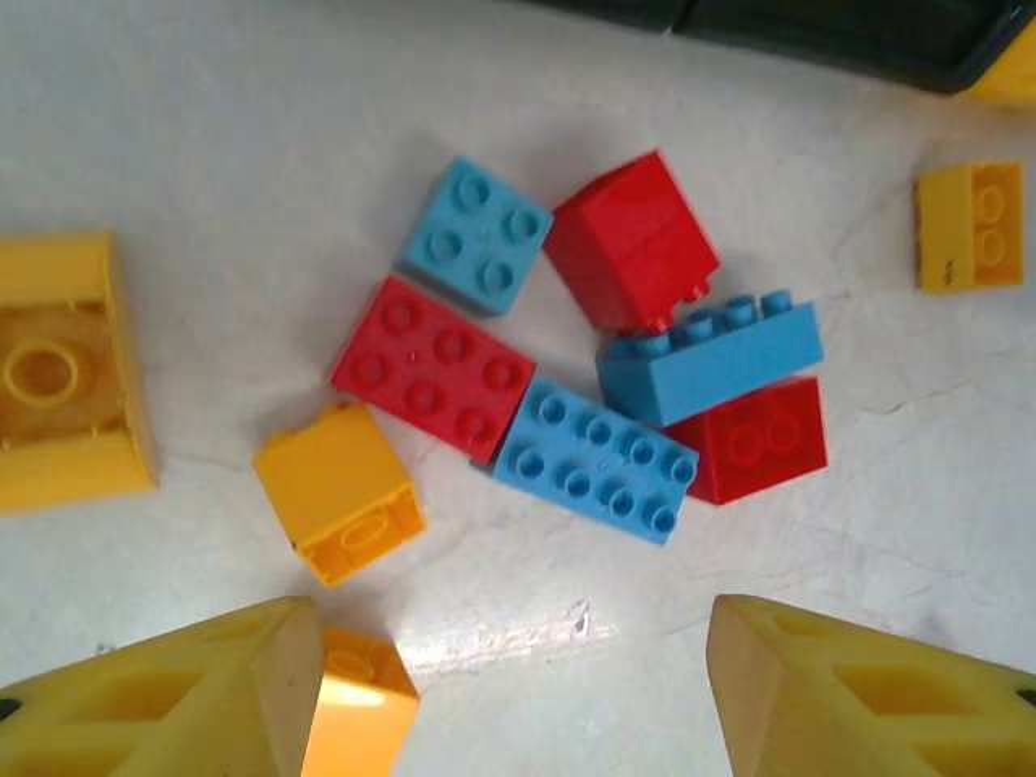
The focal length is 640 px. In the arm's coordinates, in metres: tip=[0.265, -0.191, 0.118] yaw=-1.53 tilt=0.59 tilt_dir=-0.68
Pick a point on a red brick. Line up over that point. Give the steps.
Red brick: pixel (434, 365)
Where the gripper would land: (387, 518)
Gap right in the picture ≈ 0.013 m
Gap up in the picture ≈ 0.041 m
Picture right, in the arm's axes = (cos(yaw), sin(yaw)) = (cos(-1.53), sin(-1.53)) = (0.041, -0.999)
Picture up, in the arm's axes = (-sin(yaw), cos(yaw)) = (0.999, 0.041)
Move = gap right · picture right + gap up · picture up = 0.013 · (0.041, -0.999) + 0.041 · (0.999, 0.041) = (0.041, -0.011) m
Target = tip + move = (0.265, -0.191) + (0.041, -0.011) = (0.306, -0.202) m
Length of the move = √(0.041² + (-0.011)²) = 0.042 m
Lined up already (within 0.02 m)? 0.042 ≥ 0.02, so no
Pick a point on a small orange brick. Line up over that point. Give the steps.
Small orange brick: pixel (360, 701)
Where the gripper would land: (387, 518)
Gap right in the picture ≈ -0.011 m
Gap up in the picture ≈ -0.041 m
Picture right, in the arm's axes = (cos(yaw), sin(yaw)) = (cos(-1.53), sin(-1.53)) = (0.041, -0.999)
Picture up, in the arm's axes = (-sin(yaw), cos(yaw)) = (0.999, 0.041)
Move = gap right · picture right + gap up · picture up = -0.011 · (0.041, -0.999) + (-0.041) · (0.999, 0.041) = (-0.041, 0.009) m
Target = tip + move = (0.265, -0.191) + (-0.041, 0.009) = (0.224, -0.182) m
Length of the move = √((-0.041)² + 0.009²) = 0.042 m
Lined up already (within 0.02 m)? 0.042 ≥ 0.02, so no
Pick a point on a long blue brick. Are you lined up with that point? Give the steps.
Long blue brick: pixel (596, 462)
Where the gripper would land: (387, 518)
Gap right in the picture ≈ 0.061 m
Gap up in the picture ≈ 0.013 m
Picture right, in the arm's axes = (cos(yaw), sin(yaw)) = (cos(-1.53), sin(-1.53)) = (0.041, -0.999)
Picture up, in the arm's axes = (-sin(yaw), cos(yaw)) = (0.999, 0.041)
Move = gap right · picture right + gap up · picture up = 0.061 · (0.041, -0.999) + 0.013 · (0.999, 0.041) = (0.015, -0.060) m
Target = tip + move = (0.265, -0.191) + (0.015, -0.060) = (0.280, -0.251) m
Length of the move = √(0.015² + (-0.060)²) = 0.062 m
Lined up (within 0.02 m)? 0.062 ≥ 0.02, so no
